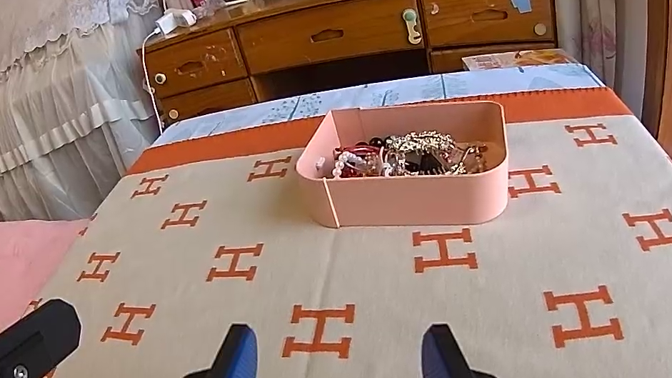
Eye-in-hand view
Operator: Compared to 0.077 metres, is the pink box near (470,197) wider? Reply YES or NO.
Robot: YES
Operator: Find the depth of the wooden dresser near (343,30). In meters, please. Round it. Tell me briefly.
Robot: Its depth is about 1.04 metres.
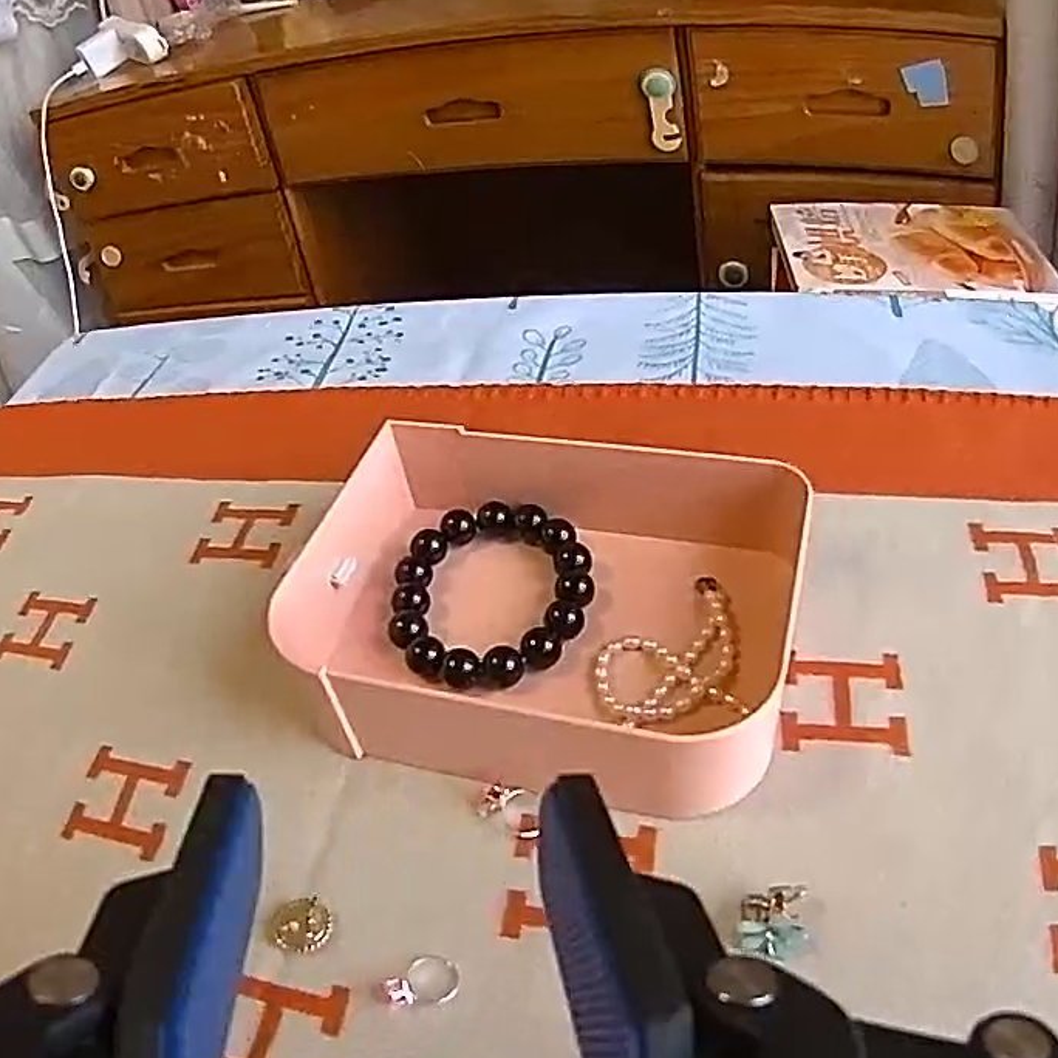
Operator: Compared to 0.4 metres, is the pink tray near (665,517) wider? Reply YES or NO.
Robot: NO
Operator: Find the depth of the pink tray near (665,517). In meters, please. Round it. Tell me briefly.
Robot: Its depth is about 0.36 metres.
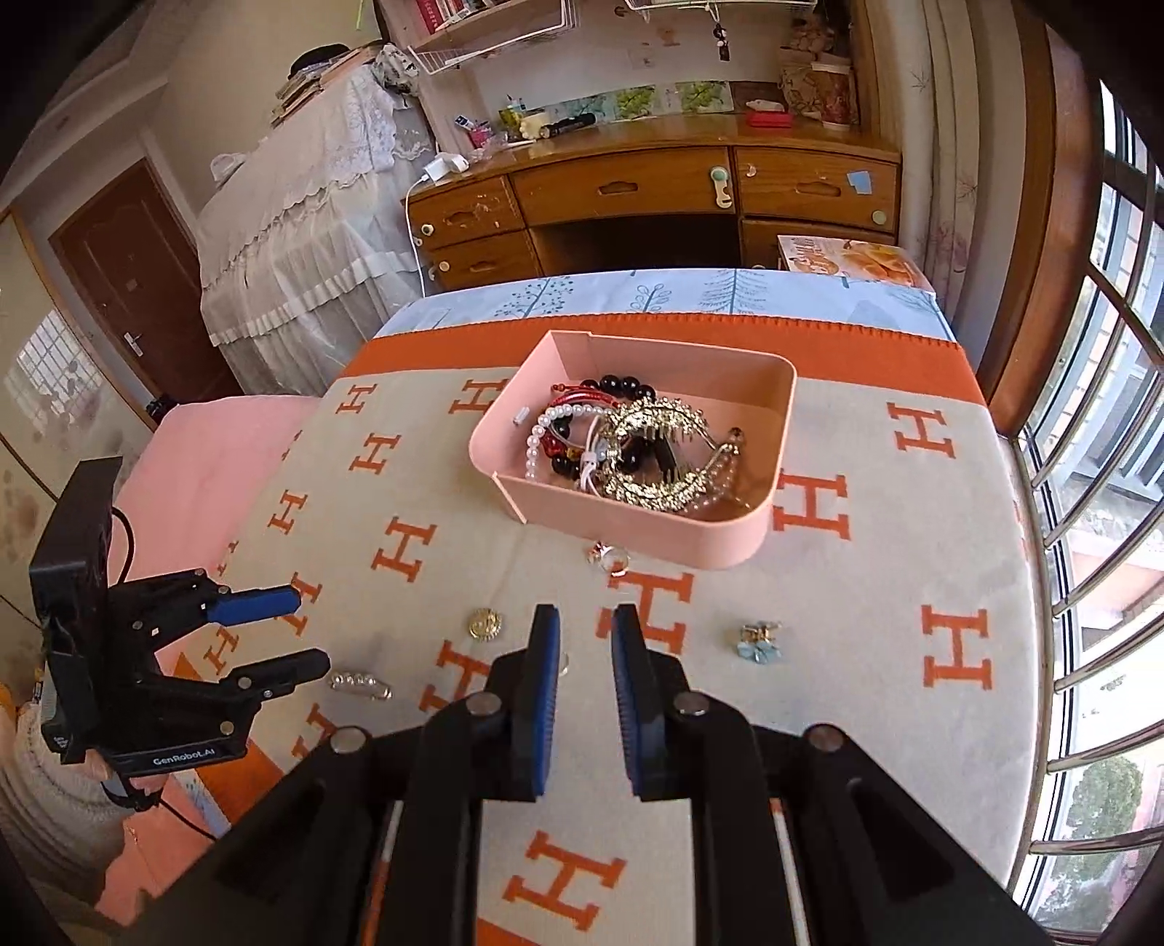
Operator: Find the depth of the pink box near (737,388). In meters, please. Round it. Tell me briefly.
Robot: Its depth is about 0.27 metres.
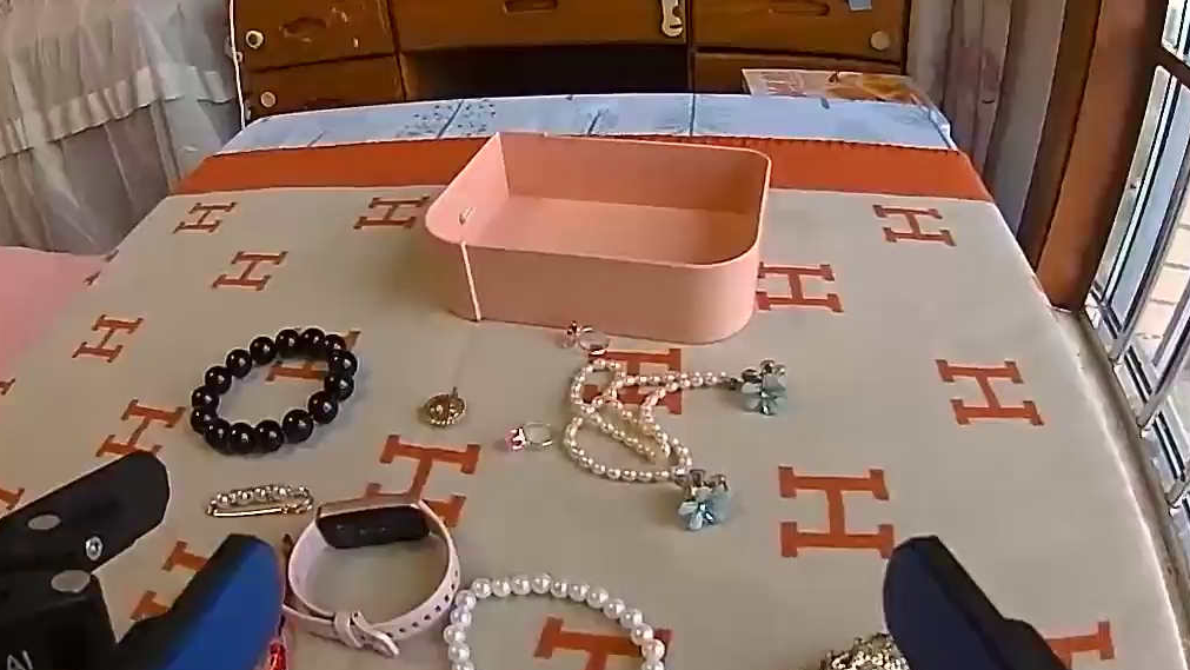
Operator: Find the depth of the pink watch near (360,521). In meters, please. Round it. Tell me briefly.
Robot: Its depth is about 0.26 metres.
